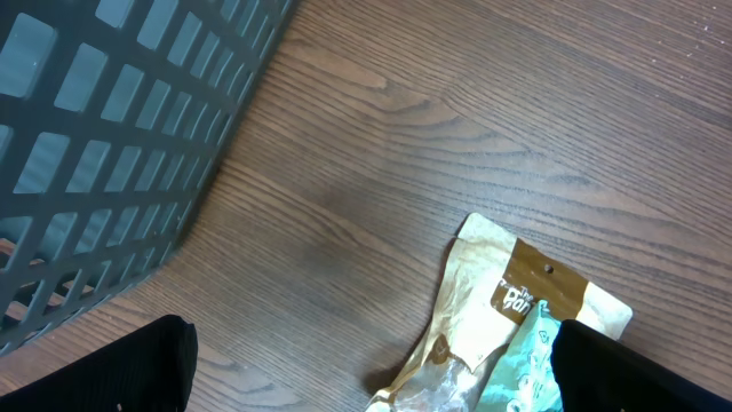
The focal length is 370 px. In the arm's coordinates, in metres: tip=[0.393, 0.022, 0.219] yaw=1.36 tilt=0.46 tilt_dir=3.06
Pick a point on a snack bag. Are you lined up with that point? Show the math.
Snack bag: at (501, 276)
Going straight down, the gripper lands at: (384, 246)
Gap right in the picture ≈ 0.098 m
Gap up in the picture ≈ -0.023 m
Picture right, in the arm's axes = (cos(yaw), sin(yaw)) = (cos(1.36), sin(1.36)) = (0.209, 0.978)
Picture up, in the arm's axes = (-sin(yaw), cos(yaw)) = (-0.978, 0.209)
Move = gap right × picture right + gap up × picture up = 0.098 × (0.209, 0.978) + (-0.023) × (-0.978, 0.209) = (0.043, 0.091) m
Goal = tip + move = (0.393, 0.022) + (0.043, 0.091) = (0.436, 0.113) m
Distance to move = √(0.043² + 0.091²) = 0.101 m
Lined up (within 0.02 m)? 0.101 ≥ 0.02, so no
